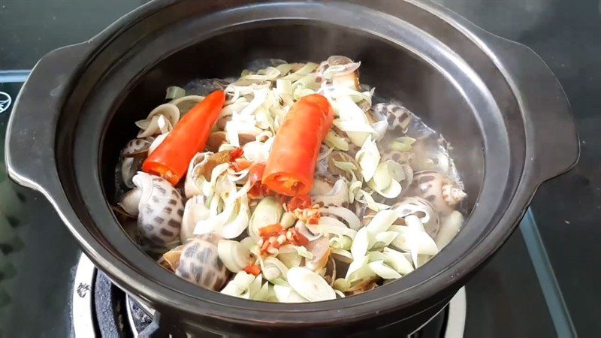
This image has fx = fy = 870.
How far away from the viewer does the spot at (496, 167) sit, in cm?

roughly 43.1 centimetres

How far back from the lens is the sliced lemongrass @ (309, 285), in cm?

roughly 41.9 centimetres

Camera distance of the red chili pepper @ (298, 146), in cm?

roughly 45.2 centimetres

